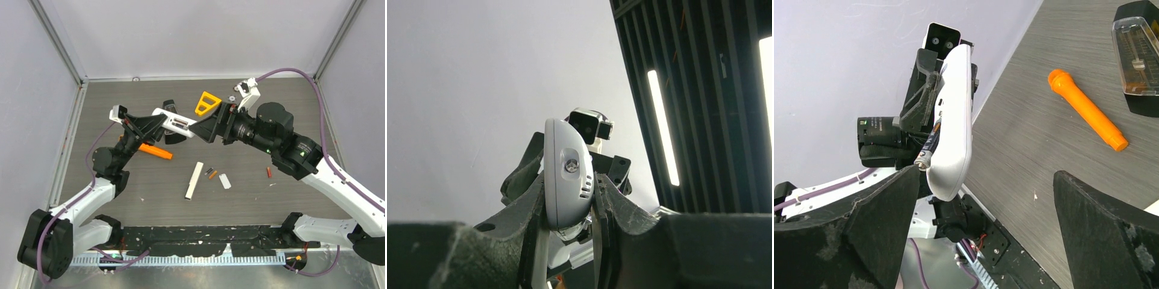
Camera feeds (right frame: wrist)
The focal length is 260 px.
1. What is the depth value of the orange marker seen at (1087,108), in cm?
48 cm.
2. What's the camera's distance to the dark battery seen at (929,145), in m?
0.17 m.
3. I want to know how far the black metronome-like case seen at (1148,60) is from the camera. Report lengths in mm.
326 mm.
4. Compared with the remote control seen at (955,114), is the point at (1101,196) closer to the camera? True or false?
True.
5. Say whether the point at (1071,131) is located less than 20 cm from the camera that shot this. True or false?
False.
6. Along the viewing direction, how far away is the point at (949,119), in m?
0.16 m.
